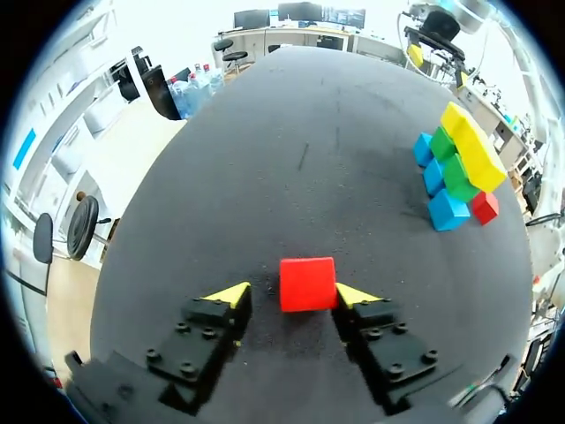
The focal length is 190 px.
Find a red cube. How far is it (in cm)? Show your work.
Pixel: (308, 283)
Edge pixels: (279, 285), (336, 283)
Span in pixels = sqrt((336 - 279)^2 + (285 - 283)^2) = 57 px
Actual span: about 3.2 cm
Distance from the camera = focal length * actual span / span in pixels = 190 * 3.2 / 57 = 10.7 cm
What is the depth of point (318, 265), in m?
0.102
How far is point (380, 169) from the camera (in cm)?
17.6
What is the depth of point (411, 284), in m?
0.121
